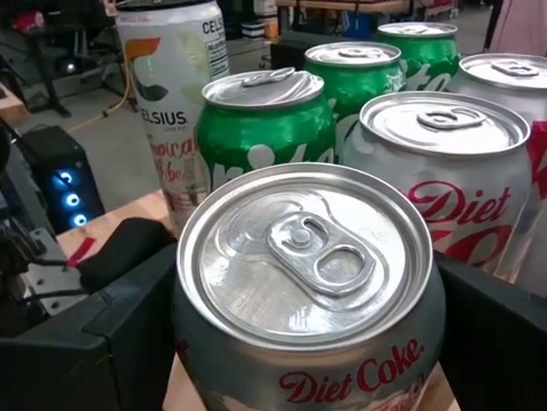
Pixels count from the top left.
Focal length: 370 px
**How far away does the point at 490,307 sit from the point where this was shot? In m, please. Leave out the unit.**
0.073

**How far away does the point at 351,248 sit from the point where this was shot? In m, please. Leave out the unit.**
0.078

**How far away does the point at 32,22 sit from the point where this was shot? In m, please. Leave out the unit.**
3.183

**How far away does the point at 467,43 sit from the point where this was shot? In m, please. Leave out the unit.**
4.338

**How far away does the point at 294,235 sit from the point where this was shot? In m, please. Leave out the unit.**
0.080

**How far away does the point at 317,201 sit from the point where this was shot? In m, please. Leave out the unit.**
0.091

